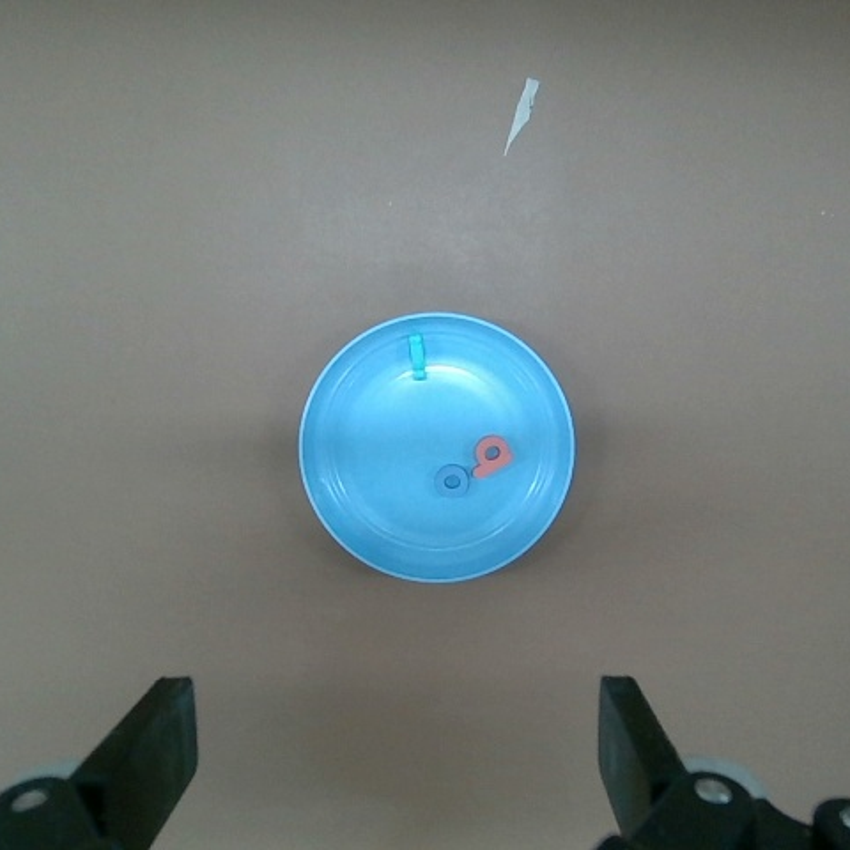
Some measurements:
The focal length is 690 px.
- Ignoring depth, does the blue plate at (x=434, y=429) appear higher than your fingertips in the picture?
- Yes.
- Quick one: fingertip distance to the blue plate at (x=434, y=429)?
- Approx. 353mm.
